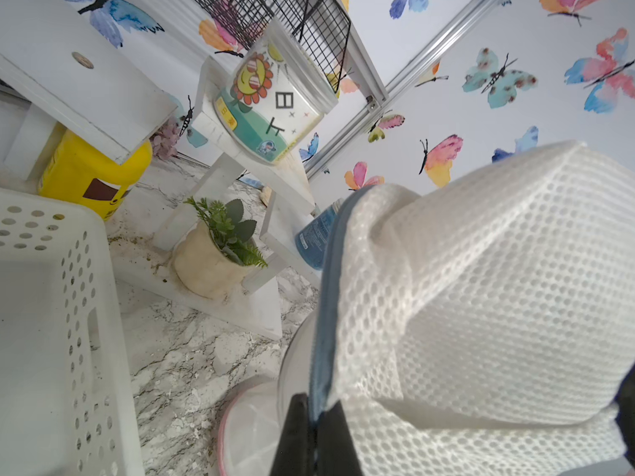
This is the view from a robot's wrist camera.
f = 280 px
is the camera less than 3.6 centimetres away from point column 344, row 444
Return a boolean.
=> False
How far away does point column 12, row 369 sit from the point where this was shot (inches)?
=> Depth: 8.9 inches.
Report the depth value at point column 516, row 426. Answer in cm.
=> Approximately 11.2 centimetres.
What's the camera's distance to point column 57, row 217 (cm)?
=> 26.0 centimetres, roughly.
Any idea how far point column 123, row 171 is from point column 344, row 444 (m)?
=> Somewhere around 0.325 metres.
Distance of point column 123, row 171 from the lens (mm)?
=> It's roughly 291 millimetres from the lens.
